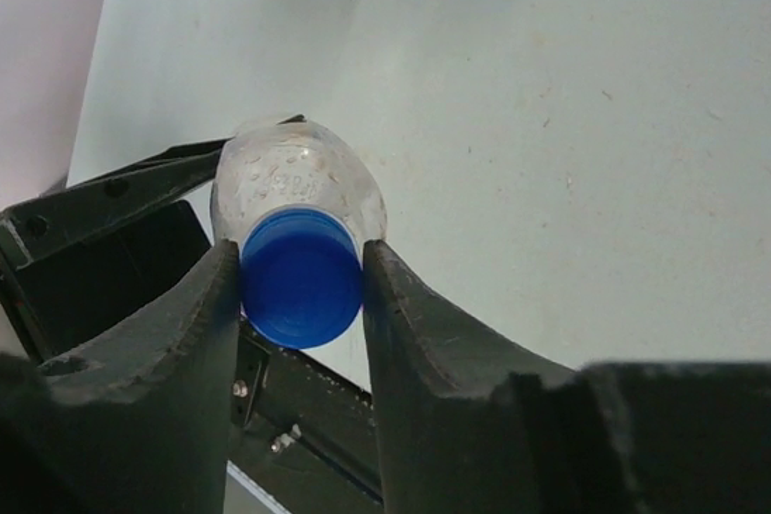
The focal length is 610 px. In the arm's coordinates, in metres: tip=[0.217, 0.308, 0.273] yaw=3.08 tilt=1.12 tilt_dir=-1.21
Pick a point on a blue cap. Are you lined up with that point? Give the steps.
Blue cap: pixel (301, 269)
Spot straight below the gripper: (602, 239)
Offset right in the image ≈ 0.012 m, ignoring height (the point only appears left of the landing spot because of the viewpoint)
Offset up in the image ≈ -0.002 m
Image right, in the arm's axes = (cos(yaw), sin(yaw)) = (cos(3.08), sin(3.08)) = (-0.998, 0.062)
Image up, in the arm's axes = (-sin(yaw), cos(yaw)) = (-0.062, -0.998)
Move = offset right × image right + offset up × image up = 0.012 × (-0.998, 0.062) + (-0.002) × (-0.062, -0.998) = (-0.012, 0.003) m
Goal = tip + move = (0.217, 0.308) + (-0.012, 0.003) = (0.205, 0.311) m
Length of the move = √((-0.012)² + 0.003²) = 0.012 m
Lined up (within 0.02 m)? 0.012 < 0.02, so yes
